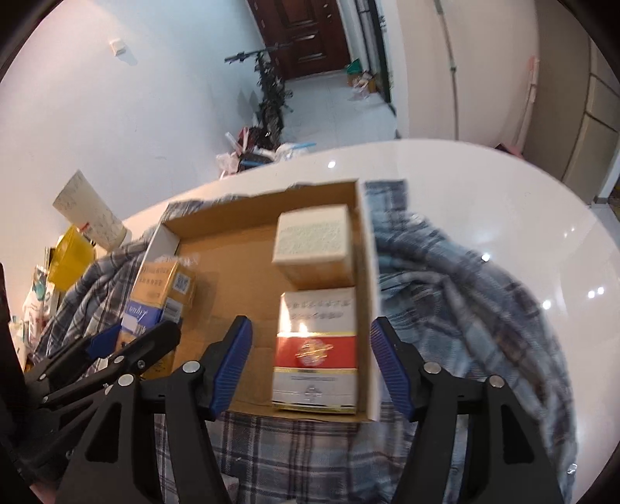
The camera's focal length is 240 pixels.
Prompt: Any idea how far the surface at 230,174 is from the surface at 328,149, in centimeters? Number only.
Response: 72.7

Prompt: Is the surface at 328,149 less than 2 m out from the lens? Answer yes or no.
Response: yes

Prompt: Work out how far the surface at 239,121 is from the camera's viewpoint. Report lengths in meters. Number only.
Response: 1.789

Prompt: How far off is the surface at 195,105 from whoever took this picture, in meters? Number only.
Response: 1.182

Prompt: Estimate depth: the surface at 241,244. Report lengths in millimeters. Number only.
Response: 245

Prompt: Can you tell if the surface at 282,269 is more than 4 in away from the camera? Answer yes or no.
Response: yes

